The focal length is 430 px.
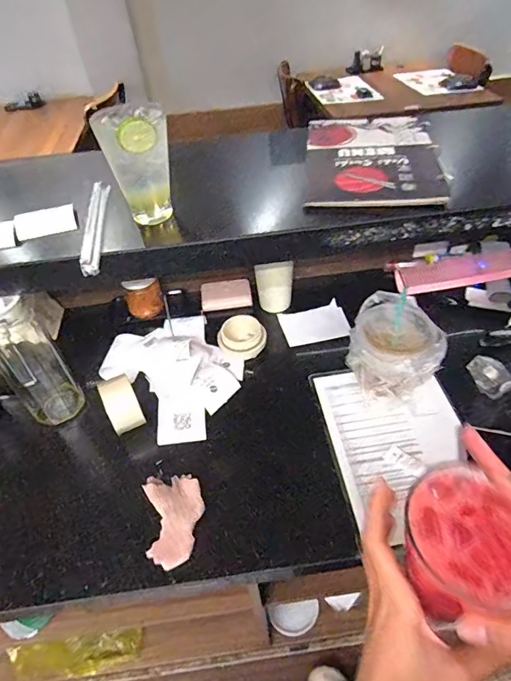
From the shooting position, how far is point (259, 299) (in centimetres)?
90.2

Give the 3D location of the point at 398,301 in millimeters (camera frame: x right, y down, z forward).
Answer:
(227, -62, 683)

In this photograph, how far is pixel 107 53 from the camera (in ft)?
7.528

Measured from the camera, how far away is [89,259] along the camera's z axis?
1.800 ft

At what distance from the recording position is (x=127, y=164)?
0.544m

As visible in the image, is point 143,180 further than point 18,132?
No

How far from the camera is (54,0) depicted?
7.071 ft

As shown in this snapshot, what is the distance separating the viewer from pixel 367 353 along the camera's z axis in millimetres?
656

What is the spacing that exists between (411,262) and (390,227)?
0.438 meters

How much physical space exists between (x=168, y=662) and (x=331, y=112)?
7.093 feet

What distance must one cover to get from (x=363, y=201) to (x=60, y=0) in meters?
2.430

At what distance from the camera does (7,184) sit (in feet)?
7.436

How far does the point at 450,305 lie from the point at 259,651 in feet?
3.546

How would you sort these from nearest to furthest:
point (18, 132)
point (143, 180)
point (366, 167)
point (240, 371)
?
point (143, 180) → point (366, 167) → point (240, 371) → point (18, 132)

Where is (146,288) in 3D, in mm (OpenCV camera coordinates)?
(-224, -108, 883)

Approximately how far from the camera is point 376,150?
674mm

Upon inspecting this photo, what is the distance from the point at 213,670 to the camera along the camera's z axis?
3.941 ft

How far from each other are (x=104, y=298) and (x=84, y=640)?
2.871 ft

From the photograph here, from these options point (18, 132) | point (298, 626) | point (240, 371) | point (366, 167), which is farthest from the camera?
point (18, 132)

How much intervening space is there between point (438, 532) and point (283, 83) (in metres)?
2.471

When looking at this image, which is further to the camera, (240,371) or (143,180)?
(240,371)

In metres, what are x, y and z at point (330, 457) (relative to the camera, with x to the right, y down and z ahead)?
(0.117, 0.182, 0.668)
